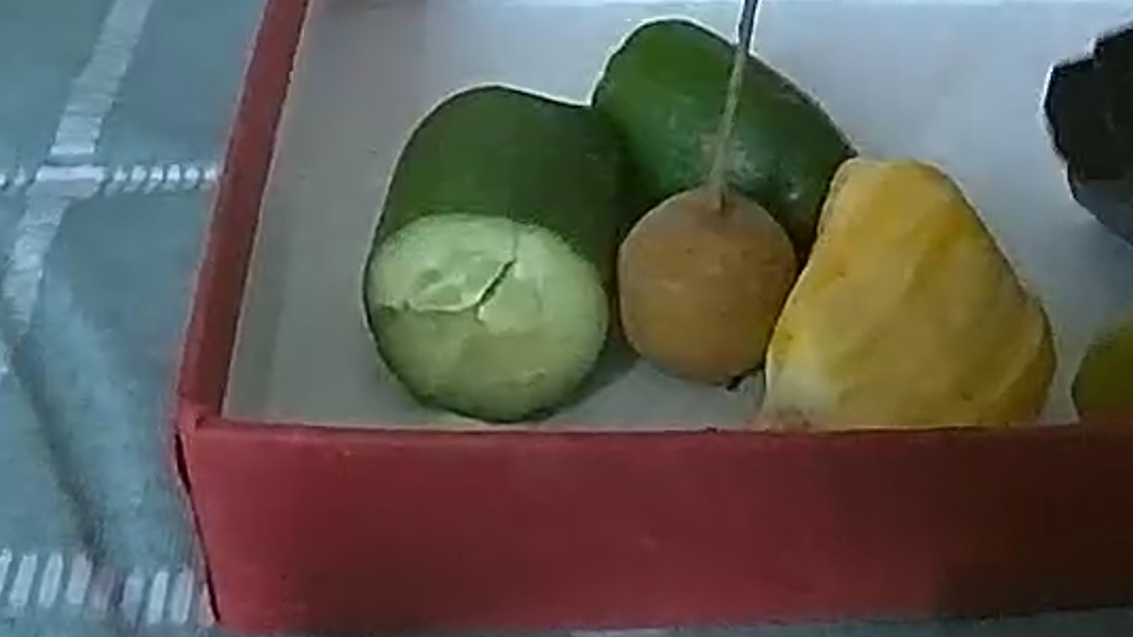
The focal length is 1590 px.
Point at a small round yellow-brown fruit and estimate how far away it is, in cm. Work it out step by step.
Location: (709, 264)
Edge pixels: (665, 369), (736, 195)
Size in the image = sqrt((736 - 665)^2 + (369 - 195)^2) = 188 px
Actual size: about 2.5 cm
Distance from the camera = focal length * actual size / size in the image = 1590 * 2.5 / 188 = 21.1 cm
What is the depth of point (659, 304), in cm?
21.2
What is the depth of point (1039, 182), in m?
0.275
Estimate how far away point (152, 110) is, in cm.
30.0
